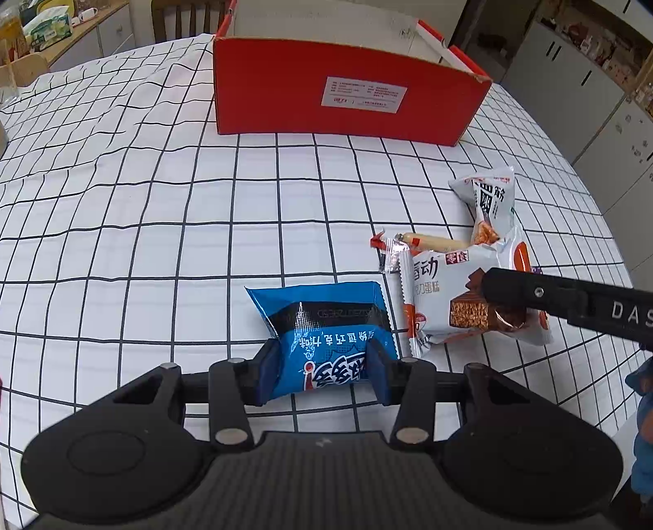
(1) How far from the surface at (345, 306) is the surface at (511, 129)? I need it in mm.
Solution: about 486 millimetres
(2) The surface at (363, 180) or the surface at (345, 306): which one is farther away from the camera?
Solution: the surface at (363, 180)
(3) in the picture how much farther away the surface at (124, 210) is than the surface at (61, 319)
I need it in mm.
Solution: about 54 millimetres
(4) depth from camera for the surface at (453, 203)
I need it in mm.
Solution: about 289 millimetres
